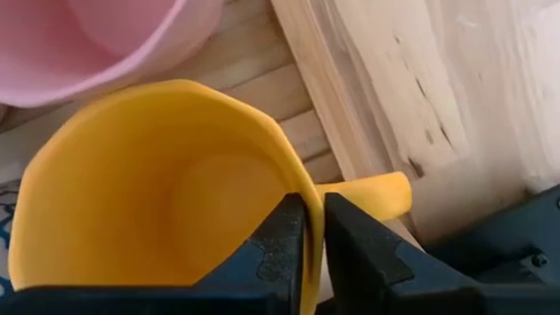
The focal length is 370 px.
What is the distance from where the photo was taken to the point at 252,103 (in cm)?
19.8

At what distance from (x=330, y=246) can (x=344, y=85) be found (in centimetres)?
12.1

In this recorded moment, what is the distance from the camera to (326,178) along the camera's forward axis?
0.21 meters

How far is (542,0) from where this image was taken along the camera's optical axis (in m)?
0.19

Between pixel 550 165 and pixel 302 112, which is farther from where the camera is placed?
pixel 550 165

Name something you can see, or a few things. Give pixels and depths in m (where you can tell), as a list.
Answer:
- pink mug (68, 4): 0.167 m
- orange mug (157, 204)

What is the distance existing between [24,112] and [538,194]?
0.928 ft

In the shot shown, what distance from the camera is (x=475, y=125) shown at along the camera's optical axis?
0.21 m

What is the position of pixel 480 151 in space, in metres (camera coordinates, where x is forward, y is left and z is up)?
(0.220, -0.119, 0.004)

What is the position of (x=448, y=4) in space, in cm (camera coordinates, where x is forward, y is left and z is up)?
(19.0, -8.8, 8.0)

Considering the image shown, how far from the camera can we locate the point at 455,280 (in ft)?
0.20

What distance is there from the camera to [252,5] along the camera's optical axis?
181 millimetres

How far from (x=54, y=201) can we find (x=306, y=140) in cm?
13.0

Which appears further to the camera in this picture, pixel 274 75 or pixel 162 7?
pixel 274 75

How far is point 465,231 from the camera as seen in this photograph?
212 millimetres

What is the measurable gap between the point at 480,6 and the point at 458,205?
11.6cm

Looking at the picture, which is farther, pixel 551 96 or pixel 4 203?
pixel 551 96

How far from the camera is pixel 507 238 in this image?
21.1 centimetres
